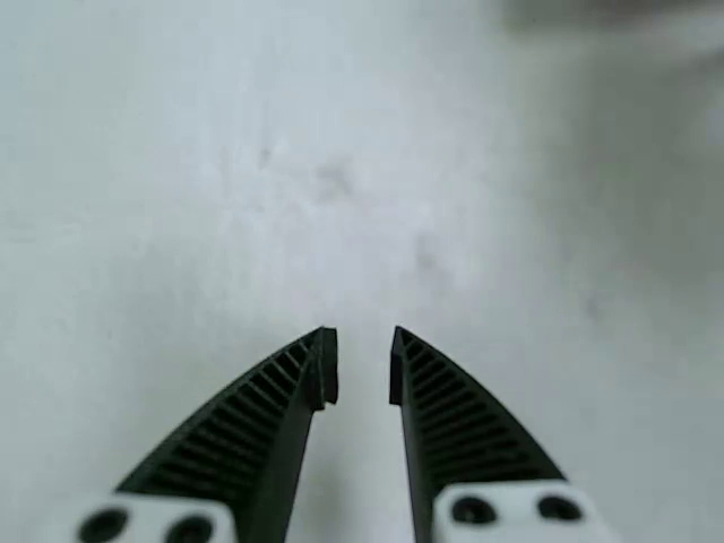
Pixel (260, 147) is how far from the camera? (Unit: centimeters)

21.5

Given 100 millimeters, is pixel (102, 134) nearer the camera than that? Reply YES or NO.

NO

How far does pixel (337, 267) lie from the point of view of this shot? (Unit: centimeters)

18.8

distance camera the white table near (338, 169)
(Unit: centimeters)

20.2

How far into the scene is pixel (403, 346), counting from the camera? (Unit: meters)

0.125

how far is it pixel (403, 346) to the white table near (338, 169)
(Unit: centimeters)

9.9

